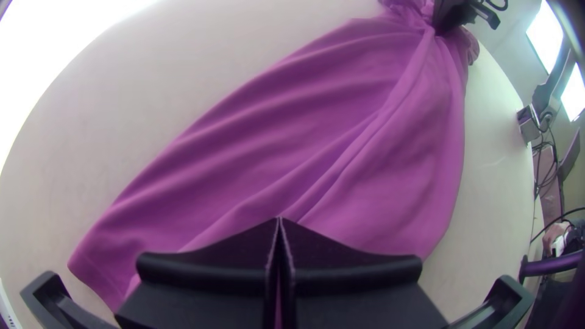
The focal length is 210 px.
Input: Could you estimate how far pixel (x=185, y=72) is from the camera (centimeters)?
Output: 14.4 centimeters.
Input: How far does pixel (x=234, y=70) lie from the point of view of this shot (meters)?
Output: 0.148 meters.
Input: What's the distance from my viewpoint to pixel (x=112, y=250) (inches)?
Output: 3.8 inches.
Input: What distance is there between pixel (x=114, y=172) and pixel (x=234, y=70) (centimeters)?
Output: 11.8 centimeters.
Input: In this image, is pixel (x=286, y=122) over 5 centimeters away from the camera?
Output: Yes.
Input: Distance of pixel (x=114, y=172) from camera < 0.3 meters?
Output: Yes.
